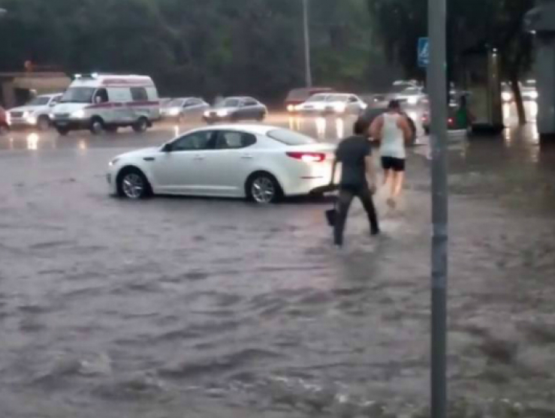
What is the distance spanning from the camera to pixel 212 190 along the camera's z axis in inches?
814

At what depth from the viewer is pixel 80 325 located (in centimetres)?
1036

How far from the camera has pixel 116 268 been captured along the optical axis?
13394 mm

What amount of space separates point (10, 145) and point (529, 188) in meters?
24.7

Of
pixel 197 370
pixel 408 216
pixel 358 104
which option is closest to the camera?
pixel 197 370

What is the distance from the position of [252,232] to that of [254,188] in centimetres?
395

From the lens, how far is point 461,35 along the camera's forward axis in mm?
42596

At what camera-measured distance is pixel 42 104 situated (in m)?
54.1

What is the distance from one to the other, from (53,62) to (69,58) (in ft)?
3.72

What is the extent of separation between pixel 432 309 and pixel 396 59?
42.8 m

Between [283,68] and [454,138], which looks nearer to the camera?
[454,138]

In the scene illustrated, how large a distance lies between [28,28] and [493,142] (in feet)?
142

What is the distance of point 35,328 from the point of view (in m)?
10.3

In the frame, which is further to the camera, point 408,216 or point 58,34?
point 58,34

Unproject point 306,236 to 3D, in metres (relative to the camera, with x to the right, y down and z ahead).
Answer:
(0.40, 0.38, 15.59)

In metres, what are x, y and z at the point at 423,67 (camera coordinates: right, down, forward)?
(4.24, -4.11, 33.59)

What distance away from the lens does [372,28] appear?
5027 cm

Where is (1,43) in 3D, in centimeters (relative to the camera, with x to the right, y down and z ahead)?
(-1703, -1021, 7108)

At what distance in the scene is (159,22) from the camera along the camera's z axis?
7386cm

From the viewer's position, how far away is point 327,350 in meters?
9.20

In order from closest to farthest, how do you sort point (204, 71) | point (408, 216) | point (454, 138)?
point (408, 216) → point (454, 138) → point (204, 71)

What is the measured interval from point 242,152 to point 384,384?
12196 millimetres

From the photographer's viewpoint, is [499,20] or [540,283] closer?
[540,283]
